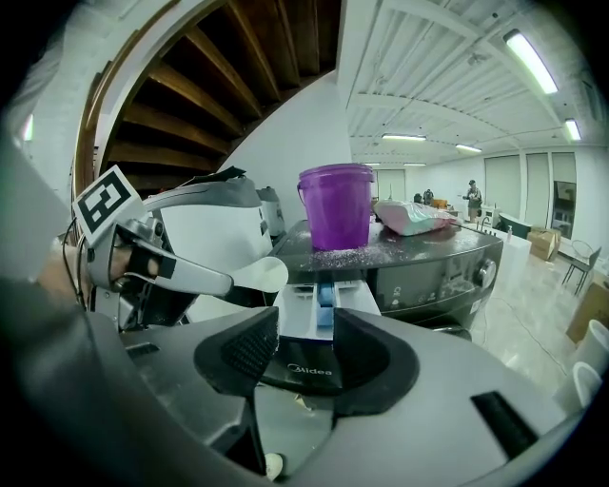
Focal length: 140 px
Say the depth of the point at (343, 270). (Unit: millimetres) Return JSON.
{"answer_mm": 222}
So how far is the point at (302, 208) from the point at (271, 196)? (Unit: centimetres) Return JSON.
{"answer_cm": 50.7}
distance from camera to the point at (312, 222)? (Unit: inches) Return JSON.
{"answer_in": 12.2}
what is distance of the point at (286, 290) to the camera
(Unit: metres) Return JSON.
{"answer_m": 0.268}
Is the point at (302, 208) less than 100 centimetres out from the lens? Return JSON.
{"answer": false}
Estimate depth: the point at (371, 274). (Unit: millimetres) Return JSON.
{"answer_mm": 222}
